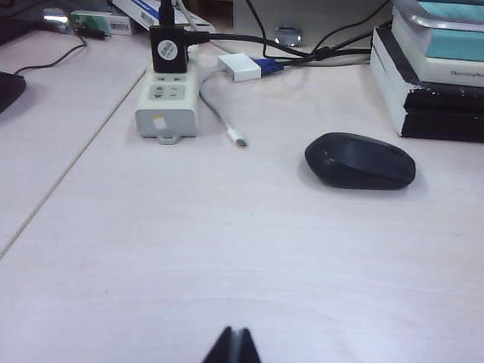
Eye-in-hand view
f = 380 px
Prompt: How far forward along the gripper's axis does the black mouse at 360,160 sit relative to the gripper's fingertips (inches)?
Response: 8.9

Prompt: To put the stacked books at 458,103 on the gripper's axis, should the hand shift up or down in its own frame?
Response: down

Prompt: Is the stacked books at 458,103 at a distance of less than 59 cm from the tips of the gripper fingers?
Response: yes

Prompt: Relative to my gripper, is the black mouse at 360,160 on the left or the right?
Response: right

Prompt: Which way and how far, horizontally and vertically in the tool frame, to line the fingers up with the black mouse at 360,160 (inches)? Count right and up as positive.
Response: 3.1, -2.5

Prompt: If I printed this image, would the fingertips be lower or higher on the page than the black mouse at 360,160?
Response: lower

